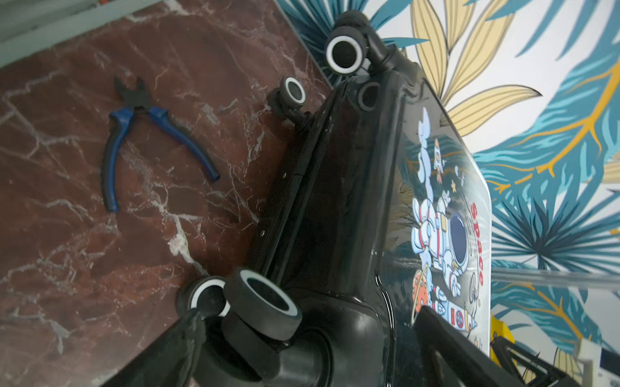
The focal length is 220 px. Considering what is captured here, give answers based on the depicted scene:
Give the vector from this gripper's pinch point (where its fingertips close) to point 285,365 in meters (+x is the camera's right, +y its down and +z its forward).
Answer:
(-0.013, 0.037, 0.022)

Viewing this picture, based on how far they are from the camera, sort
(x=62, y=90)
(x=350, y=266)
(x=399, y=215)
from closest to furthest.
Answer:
(x=350, y=266) → (x=399, y=215) → (x=62, y=90)

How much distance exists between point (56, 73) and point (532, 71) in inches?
27.98

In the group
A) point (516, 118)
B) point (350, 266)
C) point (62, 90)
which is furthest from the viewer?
point (516, 118)

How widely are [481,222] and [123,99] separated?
567mm

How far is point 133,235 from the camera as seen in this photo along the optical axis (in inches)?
9.85

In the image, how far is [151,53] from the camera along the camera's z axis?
0.290 m

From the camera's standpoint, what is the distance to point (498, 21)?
375 millimetres

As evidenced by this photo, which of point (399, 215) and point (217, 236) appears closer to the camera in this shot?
point (399, 215)

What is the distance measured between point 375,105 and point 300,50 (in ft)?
1.083

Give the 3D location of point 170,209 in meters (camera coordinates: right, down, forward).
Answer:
(-0.178, 0.020, 0.278)

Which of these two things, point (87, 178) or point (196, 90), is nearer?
point (87, 178)

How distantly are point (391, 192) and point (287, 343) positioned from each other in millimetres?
144

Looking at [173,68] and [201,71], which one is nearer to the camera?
[173,68]

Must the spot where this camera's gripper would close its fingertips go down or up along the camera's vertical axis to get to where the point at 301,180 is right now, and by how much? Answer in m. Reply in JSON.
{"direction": "up", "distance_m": 0.064}

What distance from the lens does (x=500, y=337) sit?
14.59 inches

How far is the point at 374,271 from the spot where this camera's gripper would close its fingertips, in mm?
89

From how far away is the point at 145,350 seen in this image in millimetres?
69

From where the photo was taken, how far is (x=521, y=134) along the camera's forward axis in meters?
0.481

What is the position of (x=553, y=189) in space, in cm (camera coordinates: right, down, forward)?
(60.2, -0.7, 53.3)

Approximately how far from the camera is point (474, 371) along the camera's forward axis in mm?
62

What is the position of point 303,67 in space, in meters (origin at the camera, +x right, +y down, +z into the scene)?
(-0.012, -0.262, 0.486)

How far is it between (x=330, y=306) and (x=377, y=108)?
19.7 centimetres

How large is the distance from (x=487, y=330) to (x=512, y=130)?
0.406m

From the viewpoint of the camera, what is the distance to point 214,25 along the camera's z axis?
0.357 meters

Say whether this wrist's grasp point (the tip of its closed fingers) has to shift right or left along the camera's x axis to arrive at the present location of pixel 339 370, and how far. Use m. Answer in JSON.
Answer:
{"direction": "right", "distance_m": 0.019}

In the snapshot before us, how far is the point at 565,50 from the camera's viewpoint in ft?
1.205
